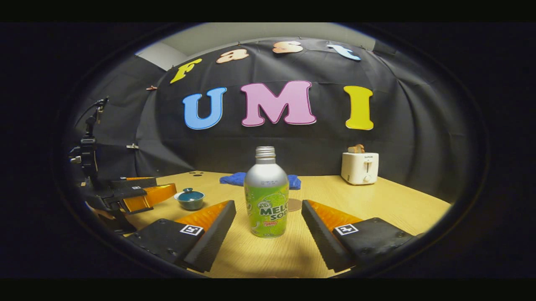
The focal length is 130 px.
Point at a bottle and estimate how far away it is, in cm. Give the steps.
Pixel: (266, 179)
Edge pixels: (245, 192), (288, 192)
Size in pixels = 288 - 245 = 43 px
True size ≈ 6.2 cm
Depth = focal length * true size / size in pixels = 130 * 6.2 / 43 = 18.7 cm
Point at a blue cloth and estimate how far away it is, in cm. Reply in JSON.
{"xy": [235, 179], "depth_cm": 59.2}
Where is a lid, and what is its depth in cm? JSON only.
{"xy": [189, 195], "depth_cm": 29.1}
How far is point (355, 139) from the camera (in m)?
0.58
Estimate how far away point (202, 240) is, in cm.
6.5
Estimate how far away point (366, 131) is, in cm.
55.2
